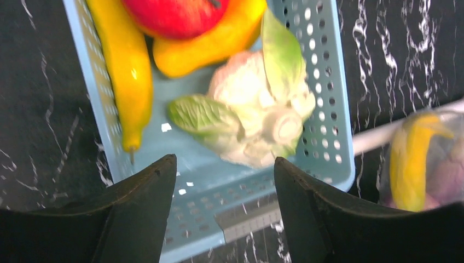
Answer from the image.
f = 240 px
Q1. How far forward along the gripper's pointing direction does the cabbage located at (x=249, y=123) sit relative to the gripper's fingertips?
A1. 5.1 centimetres

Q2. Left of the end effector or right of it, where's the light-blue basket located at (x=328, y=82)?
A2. right

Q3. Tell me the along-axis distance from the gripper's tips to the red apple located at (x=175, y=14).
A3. 6.6 centimetres

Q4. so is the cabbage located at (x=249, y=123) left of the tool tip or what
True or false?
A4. false

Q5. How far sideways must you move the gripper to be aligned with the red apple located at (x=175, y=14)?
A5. left: 3.0 centimetres

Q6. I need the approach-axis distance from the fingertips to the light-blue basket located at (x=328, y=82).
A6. 10.9 centimetres

